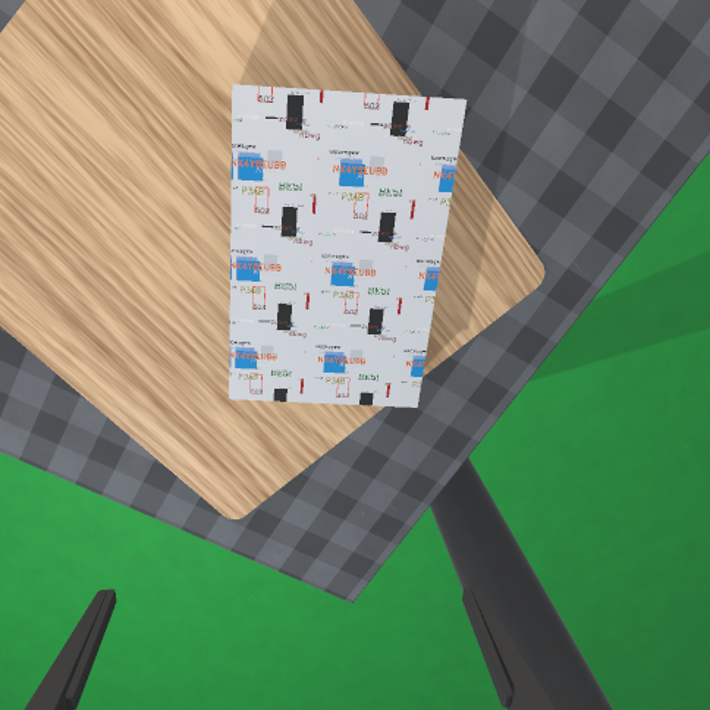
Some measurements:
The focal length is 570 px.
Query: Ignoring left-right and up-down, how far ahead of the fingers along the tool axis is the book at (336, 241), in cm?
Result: 21.5
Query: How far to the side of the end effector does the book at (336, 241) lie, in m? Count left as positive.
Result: -0.027
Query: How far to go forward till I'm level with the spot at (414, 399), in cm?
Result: 21.6
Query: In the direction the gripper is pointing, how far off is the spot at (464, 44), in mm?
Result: 246
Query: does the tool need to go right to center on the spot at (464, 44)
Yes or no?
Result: yes
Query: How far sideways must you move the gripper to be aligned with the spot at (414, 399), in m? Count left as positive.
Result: -0.080
